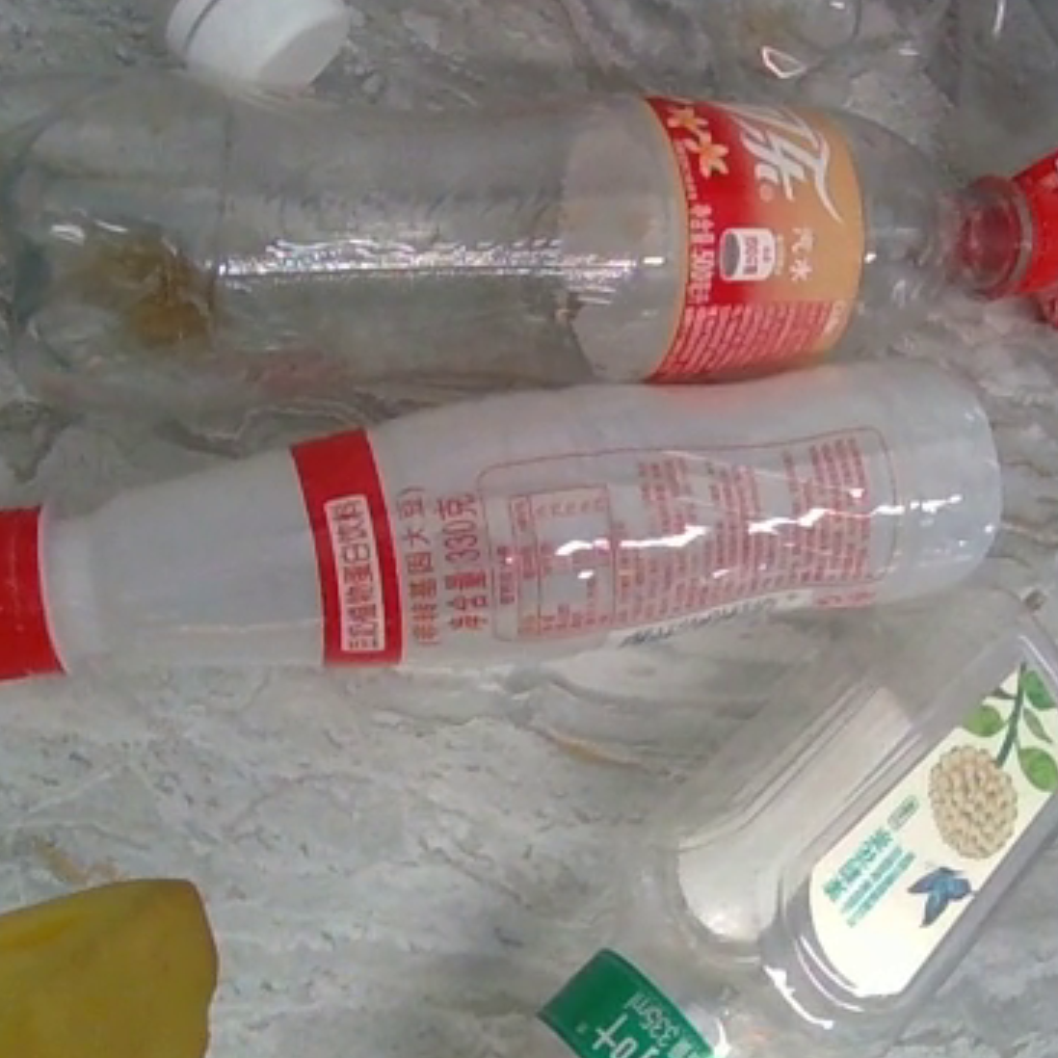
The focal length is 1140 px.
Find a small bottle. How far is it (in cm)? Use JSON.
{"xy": [542, 524], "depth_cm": 20.8}
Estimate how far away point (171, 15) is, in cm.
21.1
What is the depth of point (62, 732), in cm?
21.3
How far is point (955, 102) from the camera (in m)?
0.34
